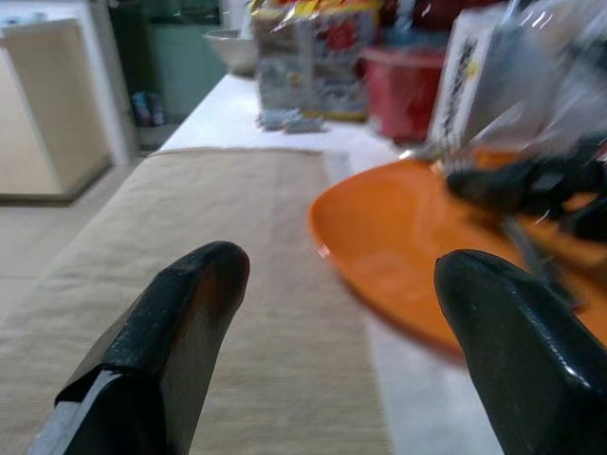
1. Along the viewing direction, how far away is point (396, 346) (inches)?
6.8
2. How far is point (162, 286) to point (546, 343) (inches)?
2.7
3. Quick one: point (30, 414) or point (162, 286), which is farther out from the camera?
point (30, 414)
